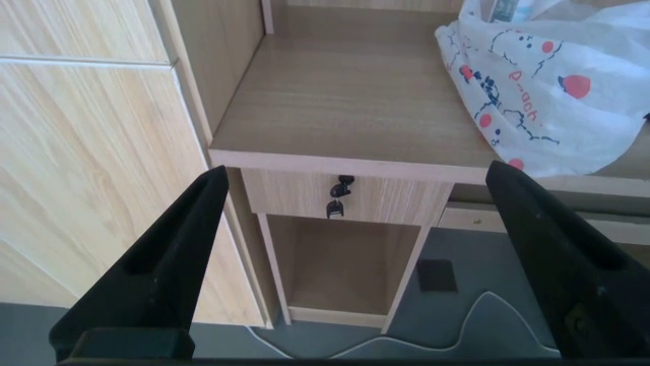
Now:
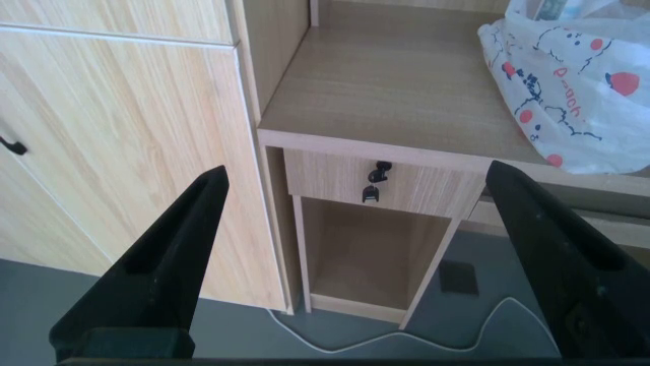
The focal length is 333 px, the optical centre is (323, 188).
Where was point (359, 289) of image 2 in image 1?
[337, 297]
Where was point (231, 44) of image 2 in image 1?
[167, 63]
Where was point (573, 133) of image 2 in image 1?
[531, 138]
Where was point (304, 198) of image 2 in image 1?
[269, 216]
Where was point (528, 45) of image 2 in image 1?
[483, 47]
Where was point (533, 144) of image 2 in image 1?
[495, 149]
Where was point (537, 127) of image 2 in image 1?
[497, 131]
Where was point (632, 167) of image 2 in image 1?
[589, 168]
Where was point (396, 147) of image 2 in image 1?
[357, 161]
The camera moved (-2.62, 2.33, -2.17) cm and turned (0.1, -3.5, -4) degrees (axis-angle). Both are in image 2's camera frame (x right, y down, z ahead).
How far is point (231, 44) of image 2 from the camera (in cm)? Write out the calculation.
Same point in image 1: (167, 63)
Lens distortion: small
With the camera's turn undone = (167, 63) rotated by (-0.1, 3.5, 4) degrees = (200, 57)
Parallax in x = 200 - 231 = -31 px
Pixels from centre = 200 - 323 = -123 px
Depth = (focal length · move right - pixels from centre · move ahead) / parallax = (333 · (-2.62) - (-123) · (-2.17)) / (-31) = (-872.46 - 266.91) / (-31) = -1139.37 / (-31) = 36.8 cm
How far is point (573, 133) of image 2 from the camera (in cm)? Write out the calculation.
Same point in image 1: (531, 138)
Lens distortion: small
With the camera's turn undone = (531, 138) rotated by (-0.1, 3.5, 4) degrees = (564, 152)
Parallax in y = 152 - 133 = 19 px
Pixels from centre = 152 - 188 = -36 px
Depth = (focal length · move down - pixels from centre · move ahead) / parallax = (333 · 2.33 - (-36) · (-2.17)) / 19 = (775.89 - 78.12) / 19 = 697.77 / 19 = 36.7 cm
